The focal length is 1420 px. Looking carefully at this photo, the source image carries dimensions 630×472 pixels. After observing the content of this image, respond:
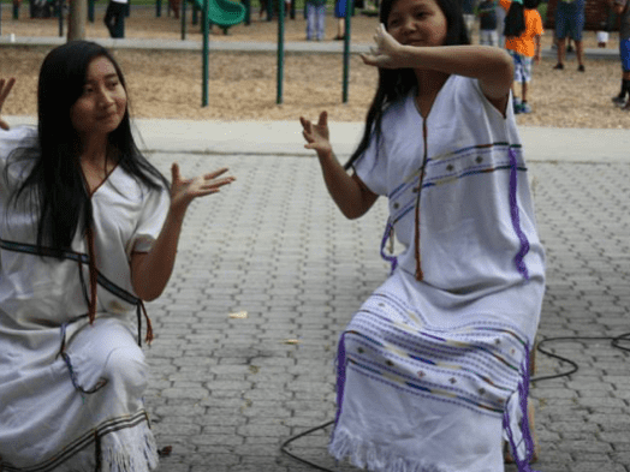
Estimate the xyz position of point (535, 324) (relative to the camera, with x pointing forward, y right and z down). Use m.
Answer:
(4.48, 0.69, 0.28)

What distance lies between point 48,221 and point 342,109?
480 inches

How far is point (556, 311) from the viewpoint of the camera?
7.26 m

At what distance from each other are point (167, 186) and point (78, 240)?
13.7 inches

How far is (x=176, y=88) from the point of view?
1785 centimetres

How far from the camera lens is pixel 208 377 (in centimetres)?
584

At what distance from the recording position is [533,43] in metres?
16.7

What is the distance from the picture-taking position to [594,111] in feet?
55.1

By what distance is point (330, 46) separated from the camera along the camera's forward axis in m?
25.0

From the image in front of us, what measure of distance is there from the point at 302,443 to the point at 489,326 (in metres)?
0.99

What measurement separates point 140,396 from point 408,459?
0.85 metres

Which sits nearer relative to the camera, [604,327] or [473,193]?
[473,193]

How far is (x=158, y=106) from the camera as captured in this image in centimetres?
1607

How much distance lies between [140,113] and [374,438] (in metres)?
11.4

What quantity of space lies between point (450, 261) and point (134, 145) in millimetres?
1066

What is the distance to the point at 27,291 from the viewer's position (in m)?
4.33

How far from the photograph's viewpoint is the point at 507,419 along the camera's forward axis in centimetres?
435

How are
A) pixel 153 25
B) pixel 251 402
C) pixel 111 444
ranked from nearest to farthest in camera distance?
1. pixel 111 444
2. pixel 251 402
3. pixel 153 25

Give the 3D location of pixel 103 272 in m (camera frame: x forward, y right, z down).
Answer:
(4.39, -0.65, 0.11)

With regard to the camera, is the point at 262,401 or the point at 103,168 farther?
the point at 262,401

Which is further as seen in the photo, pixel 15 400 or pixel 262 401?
pixel 262 401

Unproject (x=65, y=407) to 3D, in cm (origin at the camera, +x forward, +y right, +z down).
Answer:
(427, -75, 52)

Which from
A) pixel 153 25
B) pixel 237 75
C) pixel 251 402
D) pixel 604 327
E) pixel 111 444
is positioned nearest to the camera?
pixel 111 444
